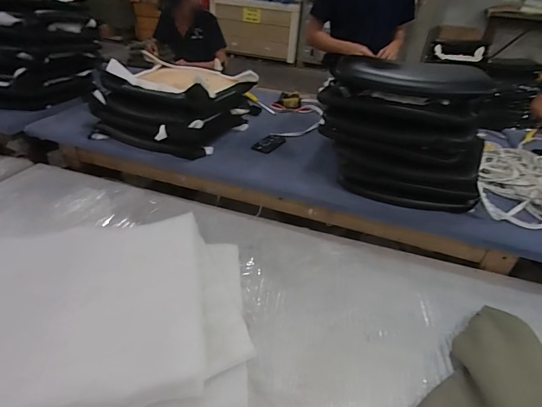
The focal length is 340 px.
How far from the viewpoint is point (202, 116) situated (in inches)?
47.63

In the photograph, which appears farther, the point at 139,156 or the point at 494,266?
the point at 139,156

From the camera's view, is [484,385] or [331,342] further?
[331,342]

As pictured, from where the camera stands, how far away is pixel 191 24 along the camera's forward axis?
2.097m

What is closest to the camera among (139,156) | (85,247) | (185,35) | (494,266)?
(85,247)

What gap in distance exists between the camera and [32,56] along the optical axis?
55.48 inches

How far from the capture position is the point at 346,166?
1136mm

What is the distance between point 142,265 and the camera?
33.67 inches

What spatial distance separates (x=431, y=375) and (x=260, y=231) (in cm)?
62.7

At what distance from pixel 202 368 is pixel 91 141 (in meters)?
1.066

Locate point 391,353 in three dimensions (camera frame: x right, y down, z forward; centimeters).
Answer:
(28.7, 35.8, 81.6)

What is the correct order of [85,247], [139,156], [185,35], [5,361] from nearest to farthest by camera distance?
[5,361] < [85,247] < [139,156] < [185,35]

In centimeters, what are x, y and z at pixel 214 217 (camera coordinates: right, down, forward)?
(-19.5, 4.9, 117.6)

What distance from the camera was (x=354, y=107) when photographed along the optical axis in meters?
1.013

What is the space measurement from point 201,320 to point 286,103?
1295mm

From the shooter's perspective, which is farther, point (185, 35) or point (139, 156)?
point (185, 35)

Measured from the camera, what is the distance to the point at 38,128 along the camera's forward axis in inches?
55.89

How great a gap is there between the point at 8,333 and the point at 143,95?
0.872 m

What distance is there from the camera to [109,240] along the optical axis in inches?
35.53

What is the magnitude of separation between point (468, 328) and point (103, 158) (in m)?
1.431

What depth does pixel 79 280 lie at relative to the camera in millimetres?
784

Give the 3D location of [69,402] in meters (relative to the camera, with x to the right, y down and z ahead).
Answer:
(-0.385, 0.380, 0.652)

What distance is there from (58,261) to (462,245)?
45.02 inches
